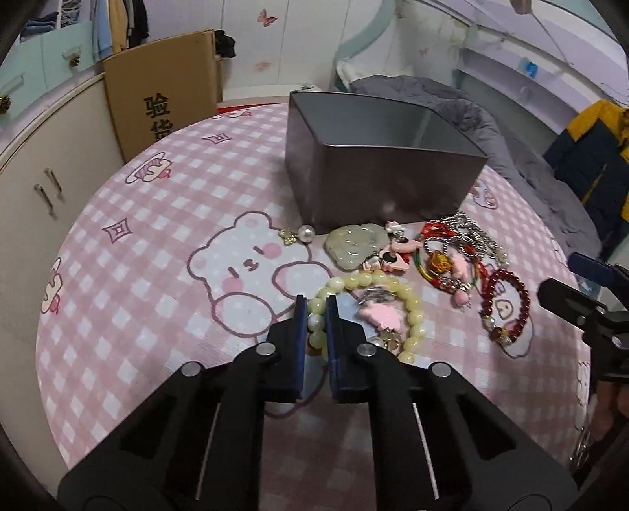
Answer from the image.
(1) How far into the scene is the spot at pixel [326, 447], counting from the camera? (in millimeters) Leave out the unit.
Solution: 83
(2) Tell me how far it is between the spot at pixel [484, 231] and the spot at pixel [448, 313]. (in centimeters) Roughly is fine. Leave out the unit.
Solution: 11
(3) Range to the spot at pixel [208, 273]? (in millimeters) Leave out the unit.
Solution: 134
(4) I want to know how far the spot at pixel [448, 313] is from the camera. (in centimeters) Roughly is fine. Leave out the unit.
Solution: 14
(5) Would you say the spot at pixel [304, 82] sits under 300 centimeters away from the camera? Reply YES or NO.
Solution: YES
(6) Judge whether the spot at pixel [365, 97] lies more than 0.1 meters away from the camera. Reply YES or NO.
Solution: YES
